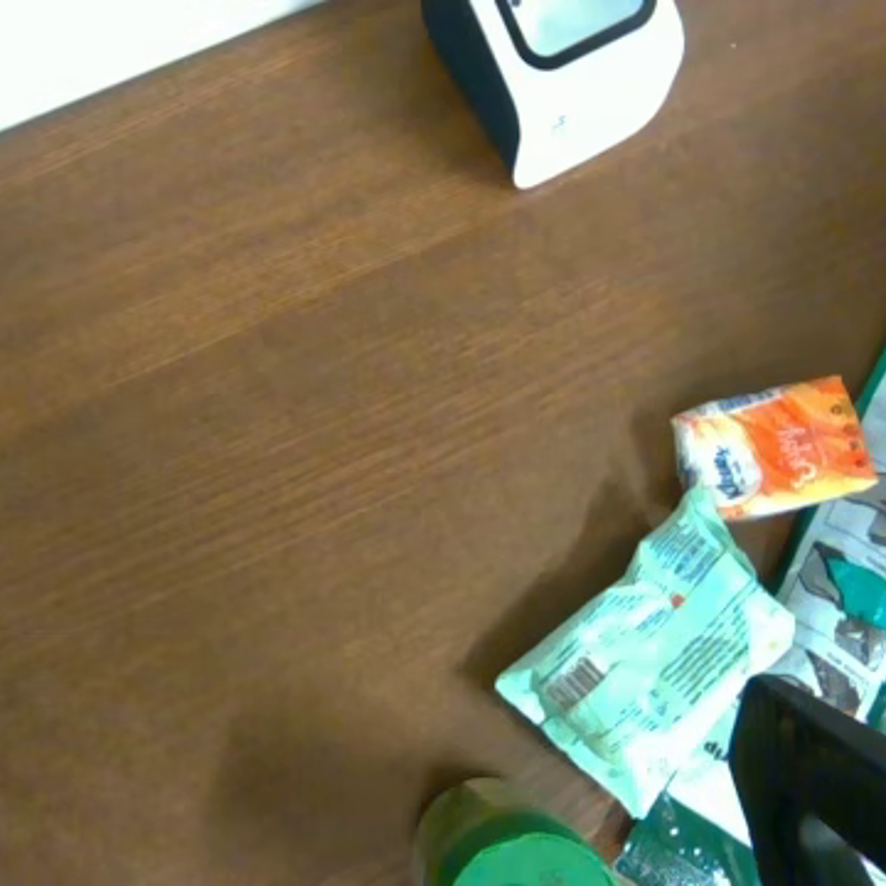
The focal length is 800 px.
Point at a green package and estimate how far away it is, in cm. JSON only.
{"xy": [628, 680], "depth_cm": 34.0}
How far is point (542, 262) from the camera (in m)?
0.404
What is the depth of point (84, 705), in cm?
36.1
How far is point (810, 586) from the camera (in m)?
0.361
